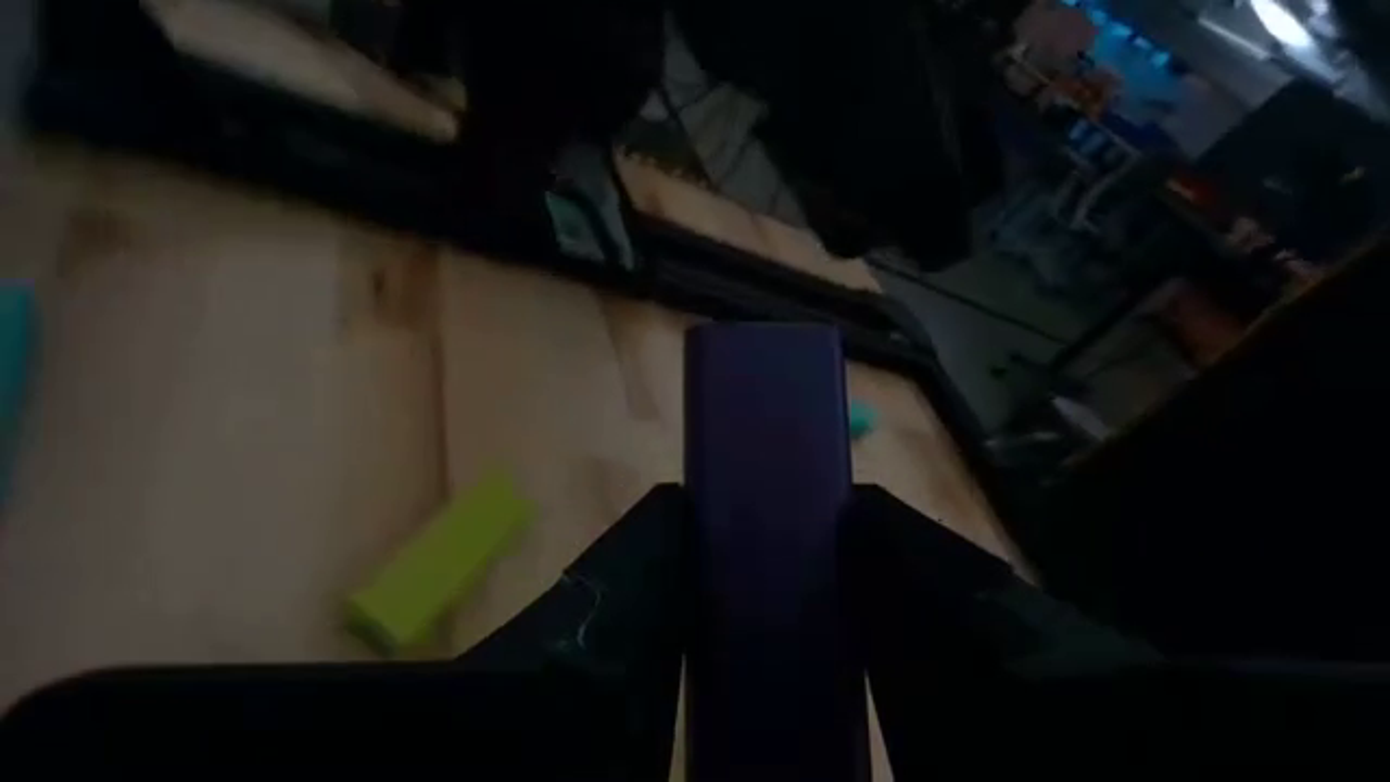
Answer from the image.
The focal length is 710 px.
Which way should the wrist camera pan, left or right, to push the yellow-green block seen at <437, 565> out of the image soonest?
right
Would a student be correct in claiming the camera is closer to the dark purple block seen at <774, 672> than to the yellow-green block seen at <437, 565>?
yes
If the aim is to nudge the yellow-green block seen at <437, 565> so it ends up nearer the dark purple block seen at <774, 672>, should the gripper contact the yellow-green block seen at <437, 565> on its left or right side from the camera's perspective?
left
